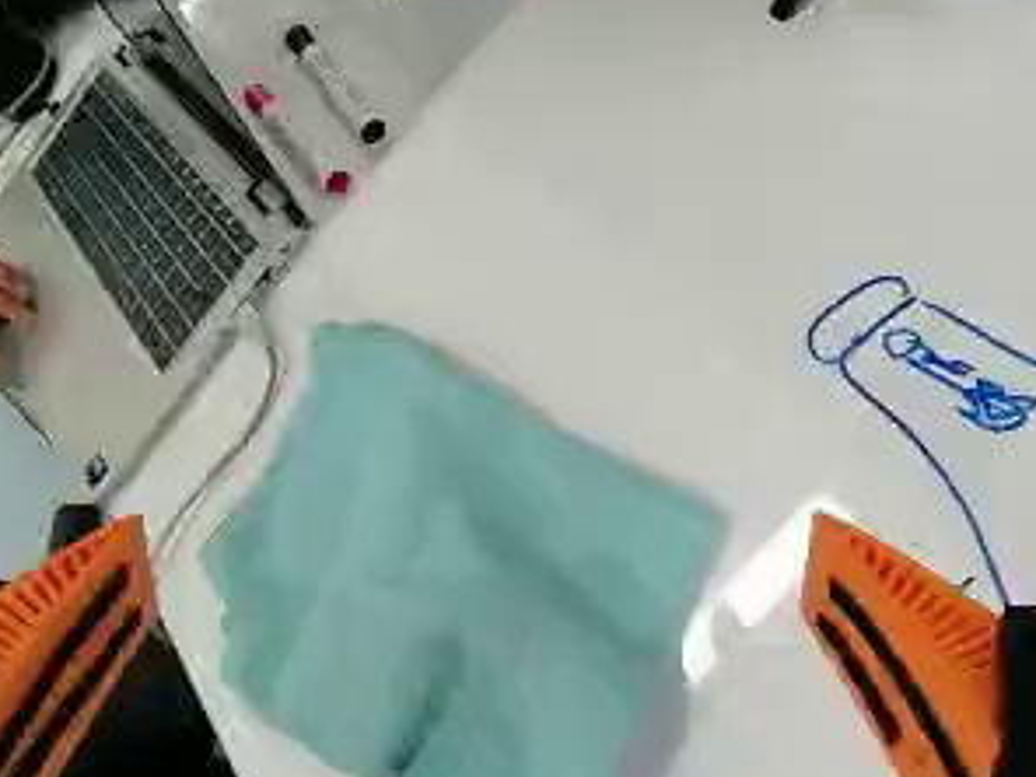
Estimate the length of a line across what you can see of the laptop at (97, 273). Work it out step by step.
Actual size ≈ 22.6 cm
Endpoints: (15, 380), (208, 132)
Apparent size = √((208 − 15)² + (380 − 132)²) = 314 px
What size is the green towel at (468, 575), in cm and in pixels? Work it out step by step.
Actual size ≈ 17.0 cm
Endpoints: (357, 774), (553, 427)
Apparent size = √((553 − 357)² + (774 − 427)²) = 399 px
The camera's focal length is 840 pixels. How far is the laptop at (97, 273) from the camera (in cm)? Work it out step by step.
Distance from the camera = focal length × actual size ÷ apparent size = 840 × 22.6 ÷ 314 = 60.5 cm
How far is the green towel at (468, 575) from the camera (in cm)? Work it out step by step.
Distance from the camera = focal length × actual size ÷ apparent size = 840 × 17.0 ÷ 399 = 35.8 cm
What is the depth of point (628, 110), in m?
0.41
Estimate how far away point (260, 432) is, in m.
0.48
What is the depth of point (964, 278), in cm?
31.2
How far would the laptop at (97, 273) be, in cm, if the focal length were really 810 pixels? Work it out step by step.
Distance from the camera = focal length × actual size ÷ apparent size = 810 × 22.6 ÷ 314 = 58.3 cm
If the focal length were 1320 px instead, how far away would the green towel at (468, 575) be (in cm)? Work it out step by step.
Distance from the camera = focal length × actual size ÷ apparent size = 1320 × 17.0 ÷ 399 = 56.2 cm
